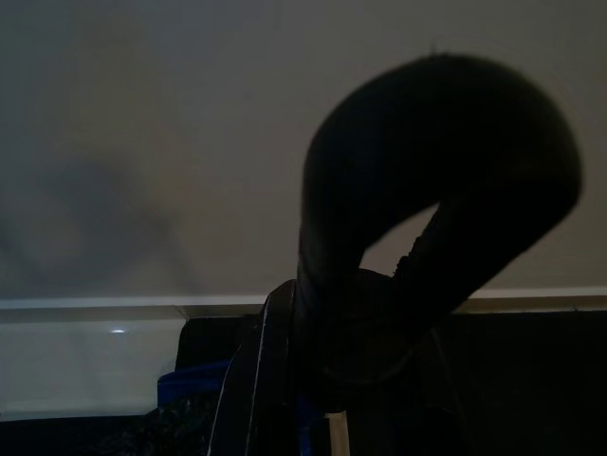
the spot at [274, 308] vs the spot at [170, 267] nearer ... spot at [274, 308]
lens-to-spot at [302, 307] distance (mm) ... 66
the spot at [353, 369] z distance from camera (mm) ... 67
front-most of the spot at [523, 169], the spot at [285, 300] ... spot at [523, 169]
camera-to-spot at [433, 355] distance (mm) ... 69
